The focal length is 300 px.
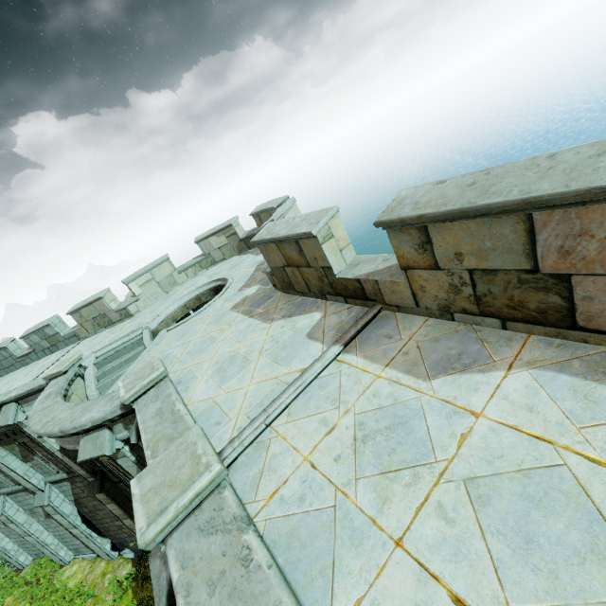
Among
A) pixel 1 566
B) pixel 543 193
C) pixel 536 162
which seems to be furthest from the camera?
pixel 1 566

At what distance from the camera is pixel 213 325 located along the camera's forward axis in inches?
304

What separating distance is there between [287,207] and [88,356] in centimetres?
903

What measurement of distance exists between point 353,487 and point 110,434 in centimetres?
586

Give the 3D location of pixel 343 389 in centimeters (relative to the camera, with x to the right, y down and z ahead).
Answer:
(48, 104, 365)

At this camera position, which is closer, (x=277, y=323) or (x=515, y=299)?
(x=515, y=299)

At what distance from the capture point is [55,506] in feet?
46.5

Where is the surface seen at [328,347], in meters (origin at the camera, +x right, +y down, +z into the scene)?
(0.38, 0.66, 4.54)

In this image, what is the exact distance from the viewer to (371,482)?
2.57 meters

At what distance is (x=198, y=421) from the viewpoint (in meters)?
4.49

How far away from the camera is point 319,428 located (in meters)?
3.32

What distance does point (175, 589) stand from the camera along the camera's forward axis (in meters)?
2.43

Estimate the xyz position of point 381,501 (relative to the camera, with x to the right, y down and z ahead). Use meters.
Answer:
(0.62, 1.58, 2.41)

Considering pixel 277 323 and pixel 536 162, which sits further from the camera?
pixel 277 323

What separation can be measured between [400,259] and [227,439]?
10.3 ft

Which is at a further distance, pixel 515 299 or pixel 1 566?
pixel 1 566

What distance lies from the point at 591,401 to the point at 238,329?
5.70 m

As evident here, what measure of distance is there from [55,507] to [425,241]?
64.7 feet

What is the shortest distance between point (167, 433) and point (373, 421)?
3.01 metres

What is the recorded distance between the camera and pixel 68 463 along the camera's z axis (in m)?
12.6

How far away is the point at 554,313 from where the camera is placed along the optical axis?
9.05 feet

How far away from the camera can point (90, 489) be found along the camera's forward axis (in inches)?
510

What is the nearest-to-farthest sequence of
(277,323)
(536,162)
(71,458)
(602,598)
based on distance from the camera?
(602,598), (536,162), (277,323), (71,458)
